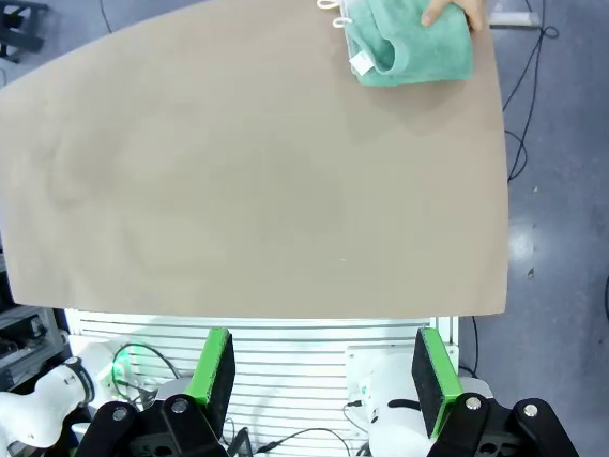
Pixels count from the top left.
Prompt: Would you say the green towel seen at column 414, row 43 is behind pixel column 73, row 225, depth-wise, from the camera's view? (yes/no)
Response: No.

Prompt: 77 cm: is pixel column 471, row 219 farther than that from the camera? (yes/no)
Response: No.

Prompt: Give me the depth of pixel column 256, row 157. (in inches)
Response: 25.5 in.

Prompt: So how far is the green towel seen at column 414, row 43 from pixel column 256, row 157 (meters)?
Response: 0.316 m.

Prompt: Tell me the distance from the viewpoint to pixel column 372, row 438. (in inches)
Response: 23.1 in.

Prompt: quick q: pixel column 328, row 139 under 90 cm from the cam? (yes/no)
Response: Yes.

